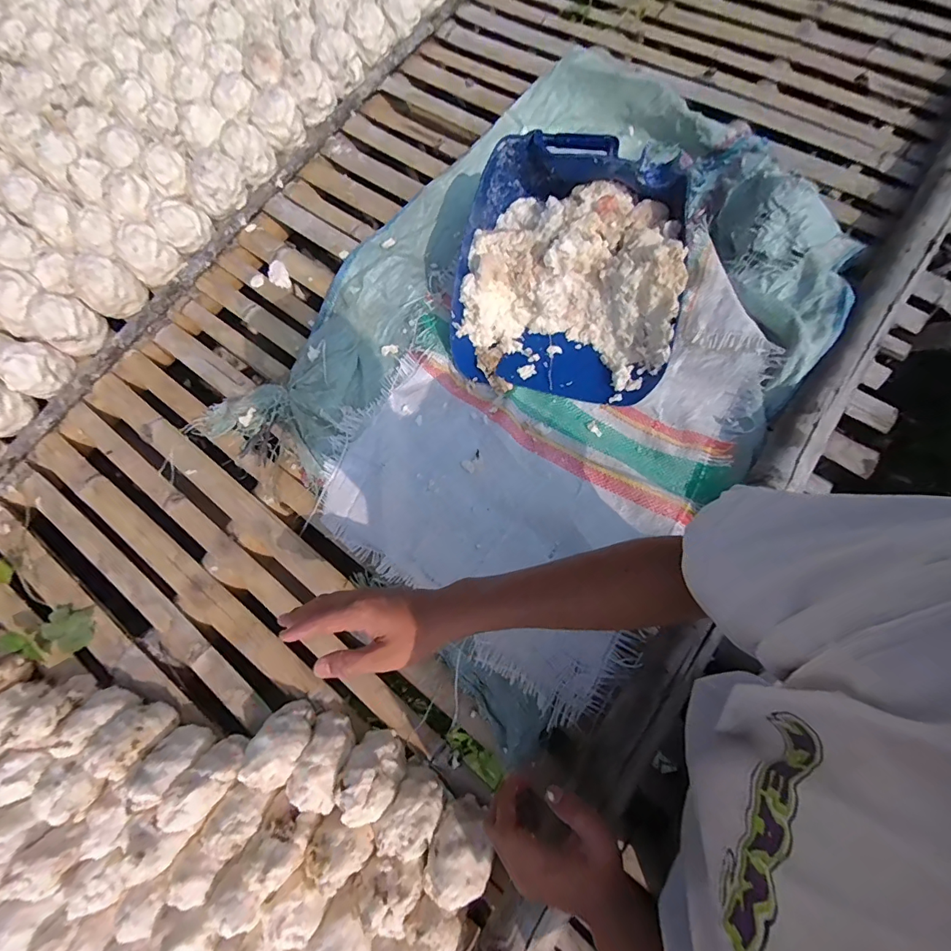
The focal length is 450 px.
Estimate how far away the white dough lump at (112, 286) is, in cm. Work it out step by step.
Edges: (73, 258), (138, 312)
True span ≈ 13.9 cm
Span in the image = √((138 - 73)² + (312 - 258)²) = 85 px
Depth = focal length × true span / span in the image = 450 × 13.9 / 85 = 73.6 cm
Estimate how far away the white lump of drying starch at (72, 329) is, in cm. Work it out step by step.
Edges: (30, 304), (104, 344)
True span ≈ 13.5 cm
Span in the image = √((104 - 30)² + (344 - 304)²) = 84 px
Depth = focal length × true span / span in the image = 450 × 13.5 / 84 = 72.3 cm
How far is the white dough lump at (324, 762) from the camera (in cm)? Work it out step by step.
Edges: (337, 712), (303, 812)
True span ≈ 12.4 cm
Span in the image = √((337 - 303)² + (812 - 712)²) = 106 px
Depth = focal length × true span / span in the image = 450 × 12.4 / 106 = 52.6 cm
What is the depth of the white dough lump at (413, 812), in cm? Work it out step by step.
Edges: (430, 769), (379, 856)
True span ≈ 11.1 cm
Span in the image = √((430 - 379)² + (856 - 769)²) = 101 px
Depth = focal length × true span / span in the image = 450 × 11.1 / 101 = 49.5 cm
